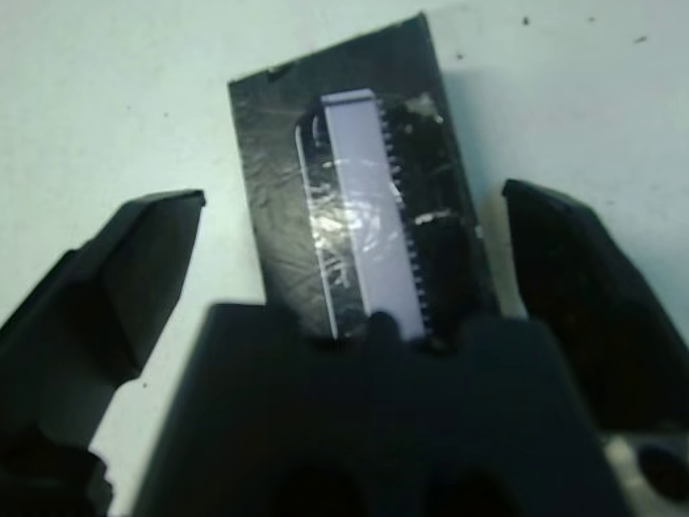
> which of the point at (180, 3) and the lid at (362, 219) does the camera see from farther away
point at (180, 3)
> the depth at the point at (547, 17) in mm?
95
> Compute the depth of the point at (401, 84) in camera coordinates. Measure in mm.
80
> Tell me how far into the scene the point at (38, 17) sits, measured from the camera. Measure in mm.
119
